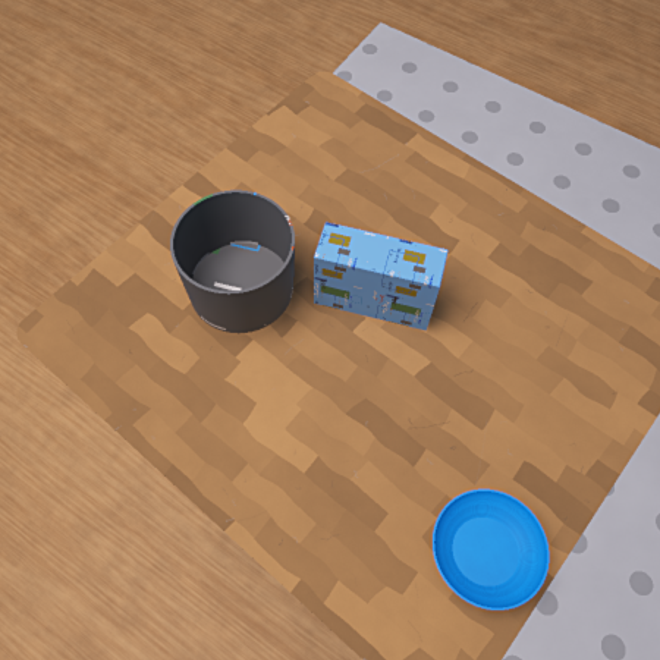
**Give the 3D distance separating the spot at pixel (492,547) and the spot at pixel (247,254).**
0.322 meters

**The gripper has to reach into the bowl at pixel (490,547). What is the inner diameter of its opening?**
0.080 meters

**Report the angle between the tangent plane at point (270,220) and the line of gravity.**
3°

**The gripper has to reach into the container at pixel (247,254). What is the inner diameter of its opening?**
0.095 meters

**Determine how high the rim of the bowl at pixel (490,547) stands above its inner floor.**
0.016 meters

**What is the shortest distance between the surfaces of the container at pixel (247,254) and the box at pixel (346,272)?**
0.018 meters

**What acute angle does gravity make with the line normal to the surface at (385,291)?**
90°

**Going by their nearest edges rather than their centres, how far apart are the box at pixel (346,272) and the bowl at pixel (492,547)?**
0.144 meters

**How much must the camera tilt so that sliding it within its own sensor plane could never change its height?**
27°

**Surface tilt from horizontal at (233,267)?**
0°

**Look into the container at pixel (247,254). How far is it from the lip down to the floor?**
0.071 meters

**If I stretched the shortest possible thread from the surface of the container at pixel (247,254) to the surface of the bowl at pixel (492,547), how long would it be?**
0.209 meters

